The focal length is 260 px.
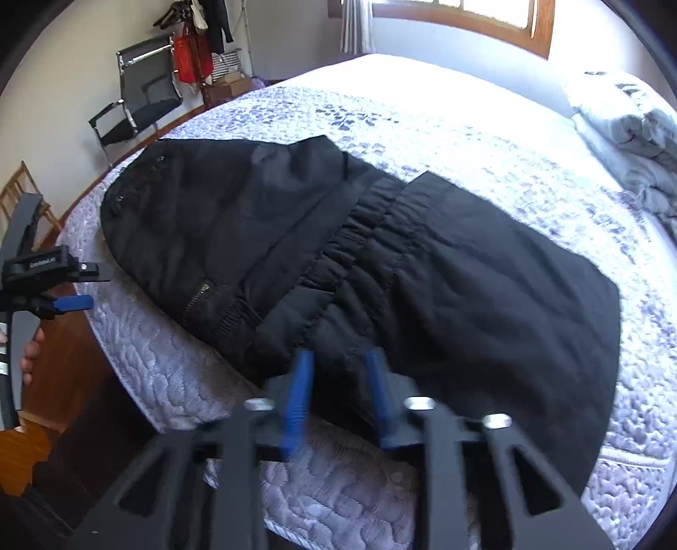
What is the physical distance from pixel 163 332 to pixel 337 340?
171 millimetres

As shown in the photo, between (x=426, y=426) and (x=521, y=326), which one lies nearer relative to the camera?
(x=426, y=426)

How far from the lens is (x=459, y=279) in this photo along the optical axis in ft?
0.470

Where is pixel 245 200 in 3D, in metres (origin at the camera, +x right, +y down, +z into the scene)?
(-0.086, -0.081, 0.221)

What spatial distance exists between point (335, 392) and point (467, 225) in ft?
0.468

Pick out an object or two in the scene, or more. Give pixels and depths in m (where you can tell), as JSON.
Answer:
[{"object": "quilted mattress", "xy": [161, 364], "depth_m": 0.183}, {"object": "black office chair", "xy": [136, 97]}, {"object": "crumpled grey blanket", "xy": [635, 140]}]

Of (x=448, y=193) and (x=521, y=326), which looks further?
(x=448, y=193)

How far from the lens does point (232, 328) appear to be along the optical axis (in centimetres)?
16.8

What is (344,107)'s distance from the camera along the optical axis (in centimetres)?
49.4

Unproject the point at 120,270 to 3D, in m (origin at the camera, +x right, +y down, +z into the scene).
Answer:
(-0.271, -0.022, 0.240)

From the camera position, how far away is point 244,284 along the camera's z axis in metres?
0.184

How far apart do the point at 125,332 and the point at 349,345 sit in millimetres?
233

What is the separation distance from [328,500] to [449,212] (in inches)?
8.76

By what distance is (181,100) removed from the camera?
45.18 inches

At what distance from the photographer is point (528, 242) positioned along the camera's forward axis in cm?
16.3

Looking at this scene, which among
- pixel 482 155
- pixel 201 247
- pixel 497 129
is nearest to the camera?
pixel 201 247

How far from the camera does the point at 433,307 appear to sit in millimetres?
139

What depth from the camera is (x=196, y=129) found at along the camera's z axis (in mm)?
470
